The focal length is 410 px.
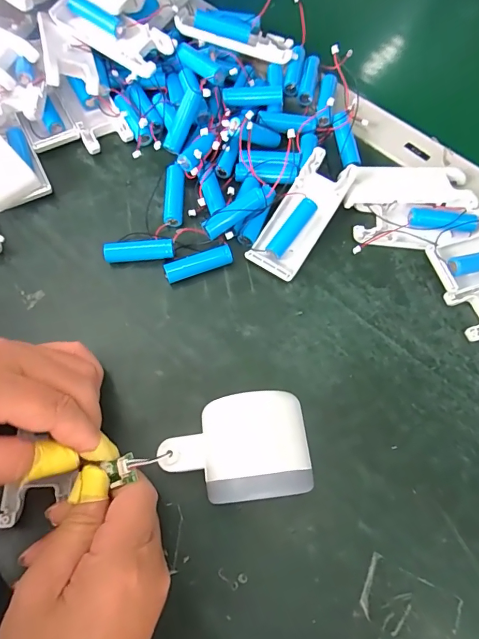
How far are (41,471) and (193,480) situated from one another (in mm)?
89

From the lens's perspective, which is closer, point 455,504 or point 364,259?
point 455,504

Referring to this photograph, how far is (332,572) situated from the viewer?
0.804 feet

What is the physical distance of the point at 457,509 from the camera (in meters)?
0.259

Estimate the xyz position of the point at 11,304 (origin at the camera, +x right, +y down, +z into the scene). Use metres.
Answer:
(-0.163, -0.011, 0.295)

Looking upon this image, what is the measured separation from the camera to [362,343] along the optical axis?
0.977 feet

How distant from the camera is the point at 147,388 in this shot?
282 mm

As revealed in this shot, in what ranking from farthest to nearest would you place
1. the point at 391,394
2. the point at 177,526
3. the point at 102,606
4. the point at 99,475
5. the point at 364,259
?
1. the point at 364,259
2. the point at 391,394
3. the point at 177,526
4. the point at 99,475
5. the point at 102,606

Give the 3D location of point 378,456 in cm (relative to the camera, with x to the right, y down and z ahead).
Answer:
(9.1, 9.0, 27.0)

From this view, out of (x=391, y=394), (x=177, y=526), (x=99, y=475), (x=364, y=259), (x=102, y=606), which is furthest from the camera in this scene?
(x=364, y=259)

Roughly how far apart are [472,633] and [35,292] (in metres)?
0.349

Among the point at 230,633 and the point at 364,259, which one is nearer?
the point at 230,633

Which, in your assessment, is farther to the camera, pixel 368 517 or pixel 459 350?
pixel 459 350

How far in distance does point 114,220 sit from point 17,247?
0.240 ft

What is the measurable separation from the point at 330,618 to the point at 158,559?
0.111 m

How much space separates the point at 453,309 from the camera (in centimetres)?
31.1

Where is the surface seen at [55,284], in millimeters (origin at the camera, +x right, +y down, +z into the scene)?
(-135, -26, 303)

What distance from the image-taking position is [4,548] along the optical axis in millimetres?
241

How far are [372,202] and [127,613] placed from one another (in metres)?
0.304

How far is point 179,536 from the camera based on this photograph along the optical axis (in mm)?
247

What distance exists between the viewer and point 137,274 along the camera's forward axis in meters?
0.312

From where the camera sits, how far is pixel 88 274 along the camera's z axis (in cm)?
30.8

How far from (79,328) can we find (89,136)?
6.52 inches
